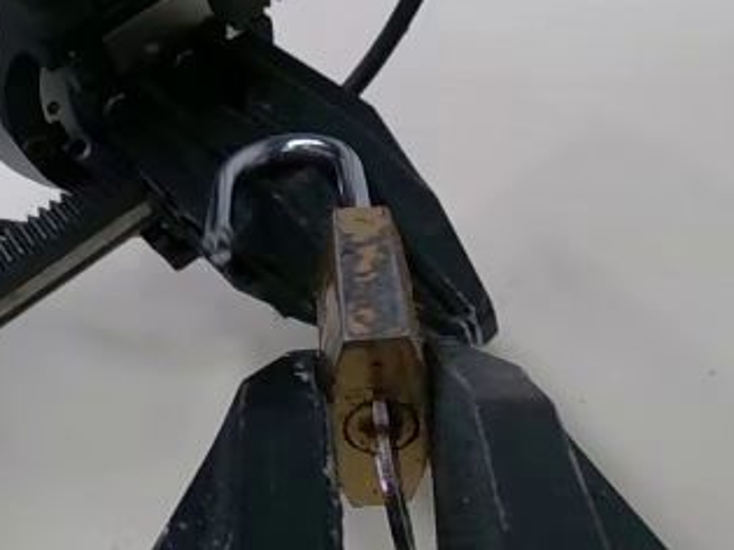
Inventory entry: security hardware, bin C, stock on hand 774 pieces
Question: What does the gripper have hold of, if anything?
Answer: It is holding a worn brass padlock between its dark jaws.

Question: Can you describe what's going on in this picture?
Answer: An open brass padlock with a shiny metal shackle sits between the dark jaws of a gripper, with a key in its keyhole. Behind it are more dark mechanical parts, including a toothed bar and a black cable. The background is a plain, pale surface.

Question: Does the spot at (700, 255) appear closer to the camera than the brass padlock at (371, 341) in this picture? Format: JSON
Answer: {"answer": false}

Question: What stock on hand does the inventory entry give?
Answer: 774 pieces

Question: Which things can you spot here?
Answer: Padlock, key, dark gripper jaws, toothed bar, black cable

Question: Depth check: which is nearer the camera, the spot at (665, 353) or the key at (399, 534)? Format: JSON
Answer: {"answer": "key at (399, 534)"}

